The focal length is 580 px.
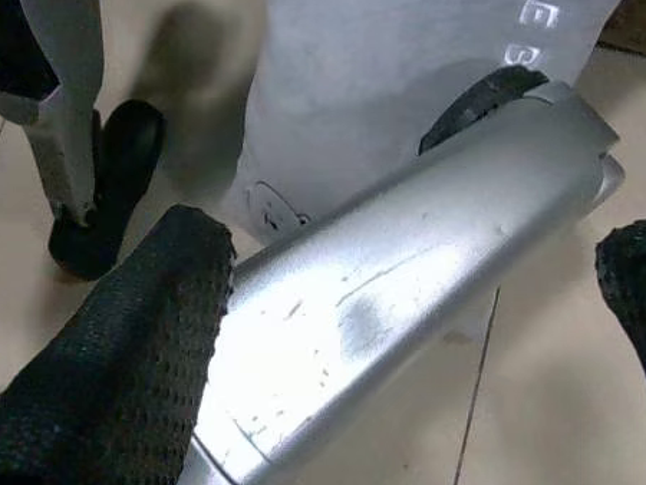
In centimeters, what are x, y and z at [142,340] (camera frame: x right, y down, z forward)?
(-2.1, 1.1, 7.0)

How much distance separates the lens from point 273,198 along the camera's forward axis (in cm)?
47.2

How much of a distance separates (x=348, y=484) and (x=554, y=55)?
0.416 meters

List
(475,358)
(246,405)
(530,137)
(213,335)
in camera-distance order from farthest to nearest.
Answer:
1. (475,358)
2. (530,137)
3. (246,405)
4. (213,335)

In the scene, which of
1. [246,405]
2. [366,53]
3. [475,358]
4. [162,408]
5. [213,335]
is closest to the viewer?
[162,408]

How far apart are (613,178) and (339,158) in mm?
207

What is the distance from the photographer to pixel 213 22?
2.140ft

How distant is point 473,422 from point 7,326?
483 mm

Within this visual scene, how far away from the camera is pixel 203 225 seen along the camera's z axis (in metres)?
0.095

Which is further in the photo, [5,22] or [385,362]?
[5,22]

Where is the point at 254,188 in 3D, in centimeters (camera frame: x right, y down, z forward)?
(-5.6, -4.6, 48.9)

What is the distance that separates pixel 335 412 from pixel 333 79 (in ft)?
0.825

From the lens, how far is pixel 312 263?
18.9 cm

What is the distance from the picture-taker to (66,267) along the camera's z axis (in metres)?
0.590

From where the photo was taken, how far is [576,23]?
0.293m

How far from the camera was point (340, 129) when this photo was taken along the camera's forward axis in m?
0.388

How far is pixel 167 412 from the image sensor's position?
3.00 inches

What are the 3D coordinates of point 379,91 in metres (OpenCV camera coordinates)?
(0.036, -0.095, 0.355)

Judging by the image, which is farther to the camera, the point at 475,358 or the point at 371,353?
the point at 475,358

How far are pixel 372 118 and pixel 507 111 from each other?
0.146 meters

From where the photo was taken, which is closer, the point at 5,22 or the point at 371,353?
the point at 371,353

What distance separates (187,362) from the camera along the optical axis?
8.3cm

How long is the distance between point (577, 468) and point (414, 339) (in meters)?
0.418
